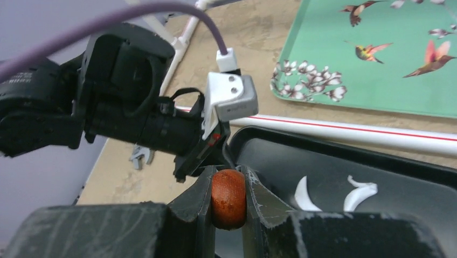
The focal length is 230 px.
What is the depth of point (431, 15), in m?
0.351
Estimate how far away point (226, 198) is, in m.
0.108
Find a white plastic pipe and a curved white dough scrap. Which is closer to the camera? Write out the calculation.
White plastic pipe: pixel (408, 140), depth ≈ 28.7 cm
Curved white dough scrap: pixel (305, 203), depth ≈ 33.9 cm
Comparison: 28.7 < 33.9
Closer: white plastic pipe
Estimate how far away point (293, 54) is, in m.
0.461
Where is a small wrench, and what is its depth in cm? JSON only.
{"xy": [140, 152], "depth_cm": 57.5}
